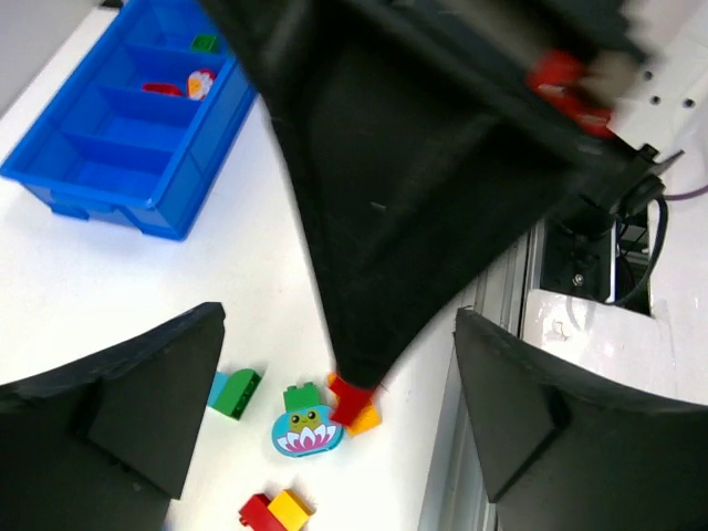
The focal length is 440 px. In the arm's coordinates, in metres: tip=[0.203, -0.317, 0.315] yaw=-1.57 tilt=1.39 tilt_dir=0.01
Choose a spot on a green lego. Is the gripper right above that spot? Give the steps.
Green lego: at (241, 384)
Where the gripper would land: (336, 317)
Error right in the image ≈ -0.115 m
Error up in the image ≈ 0.045 m, after correcting for the viewing angle (in raw pixels, the point is below the landing spot)
Image right, in the arm's axes = (cos(yaw), sin(yaw)) = (cos(-1.57), sin(-1.57)) = (0.001, -1.000)
Image up, in the arm's axes = (-sin(yaw), cos(yaw)) = (1.000, 0.001)
Move = error right × image right + error up × image up = -0.115 × (0.001, -1.000) + 0.045 × (1.000, 0.001) = (0.045, 0.115) m
New position = tip + move = (0.203, -0.317) + (0.045, 0.115) = (0.248, -0.202) m
Distance to move = √(0.045² + 0.115²) = 0.123 m
Lined up (within 0.02 m)? 0.123 ≥ 0.02, so no
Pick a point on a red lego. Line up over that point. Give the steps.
Red lego: at (254, 506)
Where the gripper would land: (336, 317)
Error right in the image ≈ -0.092 m
Error up in the image ≈ -0.056 m
Image right, in the arm's axes = (cos(yaw), sin(yaw)) = (cos(-1.57), sin(-1.57)) = (0.001, -1.000)
Image up, in the arm's axes = (-sin(yaw), cos(yaw)) = (1.000, 0.001)
Move = error right × image right + error up × image up = -0.092 × (0.001, -1.000) + (-0.056) × (1.000, 0.001) = (-0.056, 0.092) m
New position = tip + move = (0.203, -0.317) + (-0.056, 0.092) = (0.147, -0.225) m
Distance to move = √((-0.056)² + 0.092²) = 0.108 m
Already lined up (within 0.02 m)? 0.108 ≥ 0.02, so no
